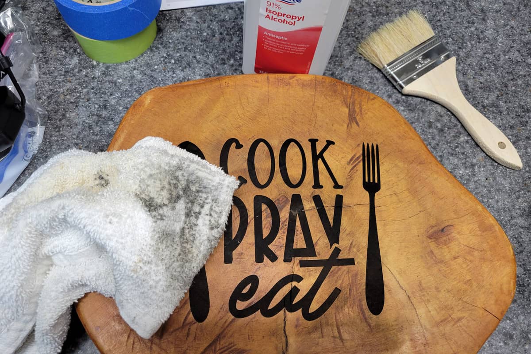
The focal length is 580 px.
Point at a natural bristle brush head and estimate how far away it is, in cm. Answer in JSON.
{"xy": [395, 39], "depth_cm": 65.0}
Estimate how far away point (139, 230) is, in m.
0.470
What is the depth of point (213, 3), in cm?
69.5
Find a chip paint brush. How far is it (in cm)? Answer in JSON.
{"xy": [432, 78], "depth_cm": 64.5}
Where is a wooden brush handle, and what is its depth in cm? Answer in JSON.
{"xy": [464, 112], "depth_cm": 64.1}
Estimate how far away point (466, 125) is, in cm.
64.7
